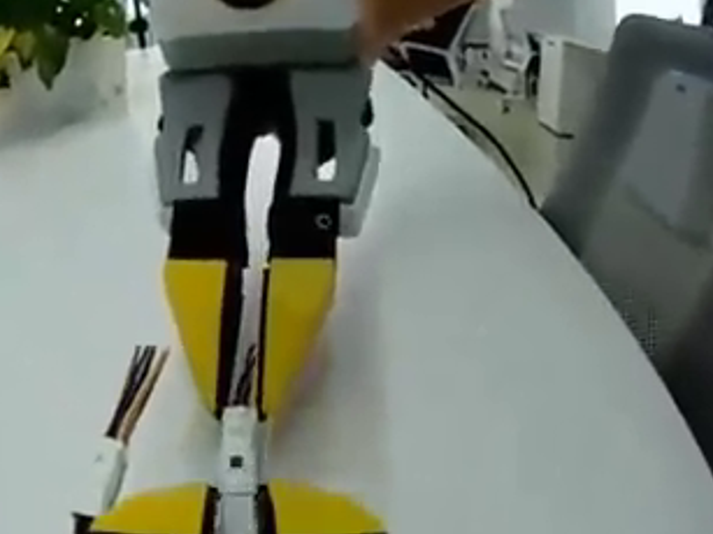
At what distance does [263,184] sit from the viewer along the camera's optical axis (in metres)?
0.387

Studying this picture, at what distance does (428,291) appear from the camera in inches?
10.37

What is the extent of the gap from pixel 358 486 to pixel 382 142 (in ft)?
1.284

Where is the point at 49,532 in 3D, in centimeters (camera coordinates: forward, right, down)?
(12.2, -9.7, 9.2)

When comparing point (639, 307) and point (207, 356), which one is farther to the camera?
point (639, 307)

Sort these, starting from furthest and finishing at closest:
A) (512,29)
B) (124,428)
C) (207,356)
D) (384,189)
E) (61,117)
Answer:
(512,29) > (61,117) > (384,189) > (124,428) > (207,356)

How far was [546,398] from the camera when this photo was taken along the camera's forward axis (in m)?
0.195

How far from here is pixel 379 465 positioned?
0.166m

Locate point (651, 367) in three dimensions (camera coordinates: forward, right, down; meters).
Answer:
(0.209, 0.151, 0.049)

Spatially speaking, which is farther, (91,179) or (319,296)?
(91,179)

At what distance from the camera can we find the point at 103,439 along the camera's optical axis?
159mm

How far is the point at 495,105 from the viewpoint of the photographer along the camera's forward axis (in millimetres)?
3887

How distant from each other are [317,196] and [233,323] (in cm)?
4.9

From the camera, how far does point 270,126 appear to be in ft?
0.647

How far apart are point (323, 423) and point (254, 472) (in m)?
0.061

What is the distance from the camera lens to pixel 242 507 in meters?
0.111

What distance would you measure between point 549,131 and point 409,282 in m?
3.543

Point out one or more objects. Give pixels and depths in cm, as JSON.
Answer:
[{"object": "small white JST connector", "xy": [238, 446], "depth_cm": 12.7}, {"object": "plant", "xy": [35, 3], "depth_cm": 49.2}, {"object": "spare wired connector", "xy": [114, 456], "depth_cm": 15.1}]
